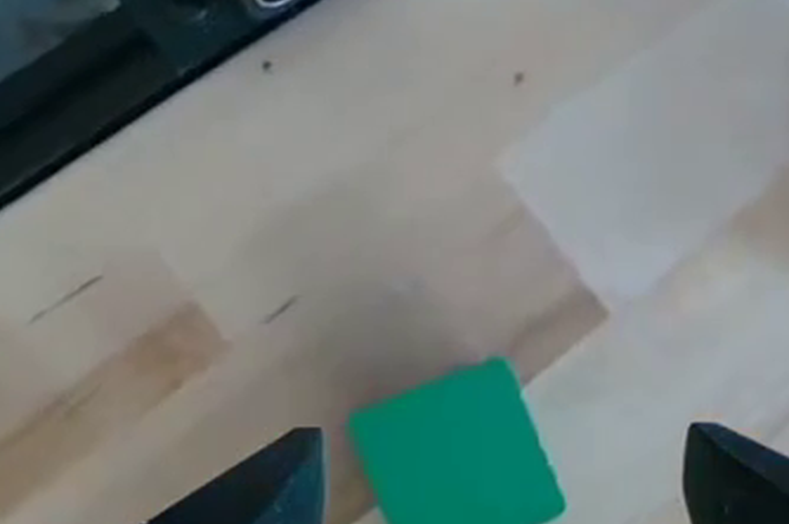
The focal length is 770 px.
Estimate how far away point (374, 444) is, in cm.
13.2
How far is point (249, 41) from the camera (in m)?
0.17
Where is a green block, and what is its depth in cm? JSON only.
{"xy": [450, 444], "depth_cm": 13.3}
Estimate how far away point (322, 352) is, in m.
0.16
